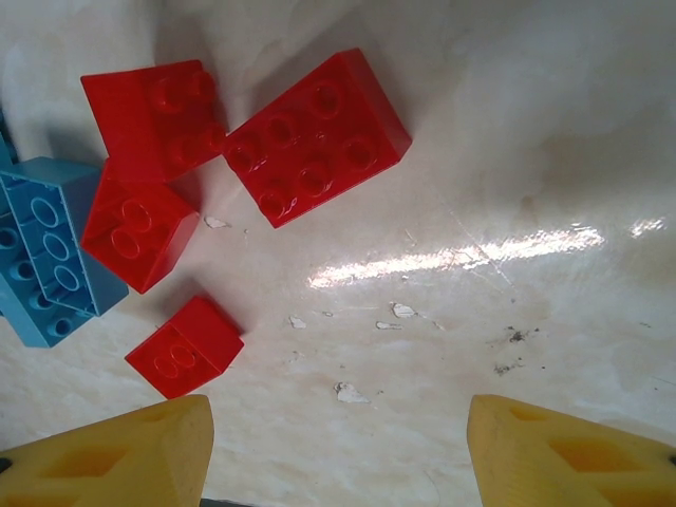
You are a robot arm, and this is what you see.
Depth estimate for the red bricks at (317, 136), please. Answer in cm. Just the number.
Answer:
11.4
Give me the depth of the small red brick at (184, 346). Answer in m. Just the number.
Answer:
0.178
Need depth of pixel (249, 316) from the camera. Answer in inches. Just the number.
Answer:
7.4
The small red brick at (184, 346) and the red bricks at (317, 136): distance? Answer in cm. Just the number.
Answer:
11.4
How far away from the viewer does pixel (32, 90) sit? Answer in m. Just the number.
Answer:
0.164
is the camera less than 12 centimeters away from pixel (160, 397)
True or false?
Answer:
false
